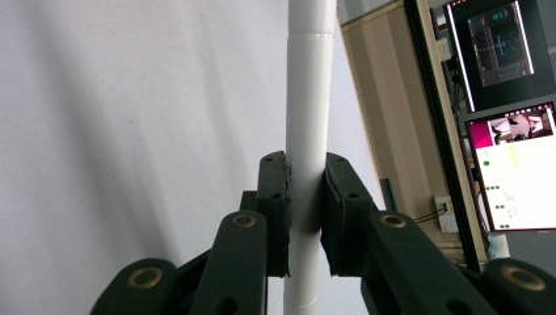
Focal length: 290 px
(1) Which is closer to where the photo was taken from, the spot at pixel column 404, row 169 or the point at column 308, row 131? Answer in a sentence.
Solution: Of the spot at pixel column 404, row 169 and the point at column 308, row 131, the lower depth value goes to the point at column 308, row 131.
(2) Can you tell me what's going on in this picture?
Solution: A black two-fingered gripper is holding a white rod-like object in front of a pale, plain surface, with a desk area and lit screens off to the right.
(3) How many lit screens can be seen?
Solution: Two
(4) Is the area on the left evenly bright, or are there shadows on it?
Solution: Soft, streaky shadows
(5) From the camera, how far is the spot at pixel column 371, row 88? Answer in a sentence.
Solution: The camera sees the spot at pixel column 371, row 88 at a depth of 143.4 cm.
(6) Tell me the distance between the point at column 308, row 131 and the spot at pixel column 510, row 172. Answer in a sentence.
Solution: Measured in 3D, the distance from the point at column 308, row 131 to the spot at pixel column 510, row 172 is 182.1 cm.
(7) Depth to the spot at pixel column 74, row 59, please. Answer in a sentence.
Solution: The spot at pixel column 74, row 59 lies at roughly 11.3 cm from the camera.
